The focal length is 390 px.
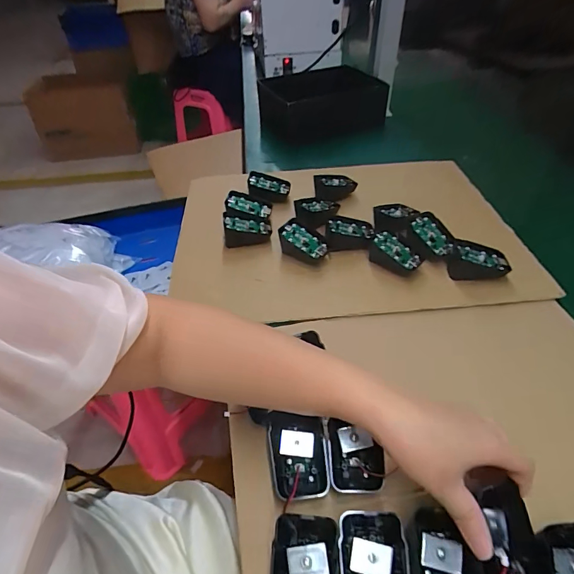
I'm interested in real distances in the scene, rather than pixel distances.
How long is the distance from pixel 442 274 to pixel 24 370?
45.0 centimetres

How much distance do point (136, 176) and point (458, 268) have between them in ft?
7.122

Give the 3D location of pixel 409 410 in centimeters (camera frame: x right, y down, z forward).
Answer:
(8.0, 8.1, 25.3)

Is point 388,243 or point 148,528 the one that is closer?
point 148,528

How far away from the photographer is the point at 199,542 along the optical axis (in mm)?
411

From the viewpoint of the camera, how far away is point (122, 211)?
39.70 inches

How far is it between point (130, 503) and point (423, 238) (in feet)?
1.586

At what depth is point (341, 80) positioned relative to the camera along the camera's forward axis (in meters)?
0.899

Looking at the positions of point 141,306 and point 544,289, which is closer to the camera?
point 141,306

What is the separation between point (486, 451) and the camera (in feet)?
0.825

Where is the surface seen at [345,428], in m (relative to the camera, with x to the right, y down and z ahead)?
(0.051, 0.123, 0.337)

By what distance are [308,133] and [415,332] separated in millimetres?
676

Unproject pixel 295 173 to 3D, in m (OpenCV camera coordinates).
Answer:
(0.016, -0.215, 0.734)

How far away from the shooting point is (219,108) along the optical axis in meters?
2.007

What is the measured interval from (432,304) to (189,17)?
6.022 feet

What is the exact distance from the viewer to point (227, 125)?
6.703 ft

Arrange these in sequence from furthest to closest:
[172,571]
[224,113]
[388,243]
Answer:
[224,113] > [388,243] > [172,571]

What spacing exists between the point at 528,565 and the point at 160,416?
0.838 meters

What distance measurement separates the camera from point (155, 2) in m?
2.052

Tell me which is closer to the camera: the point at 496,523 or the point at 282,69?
the point at 496,523

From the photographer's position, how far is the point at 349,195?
2.127 feet

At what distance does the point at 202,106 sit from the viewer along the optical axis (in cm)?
202.7

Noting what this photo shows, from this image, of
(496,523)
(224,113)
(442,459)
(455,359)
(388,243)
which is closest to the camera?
(442,459)
